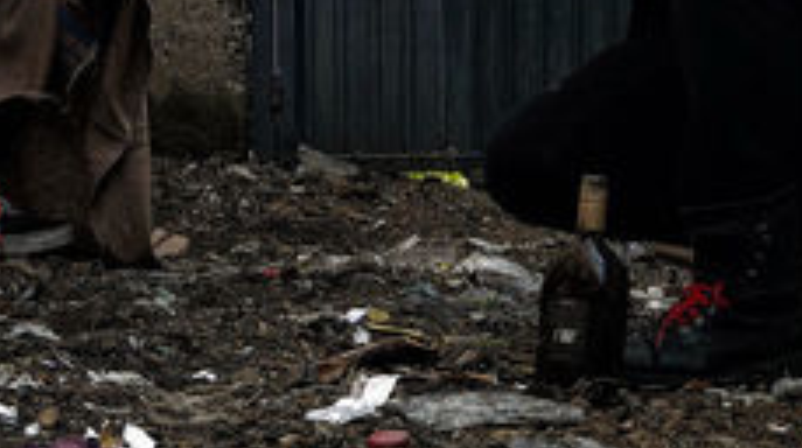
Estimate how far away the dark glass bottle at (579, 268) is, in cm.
352.1
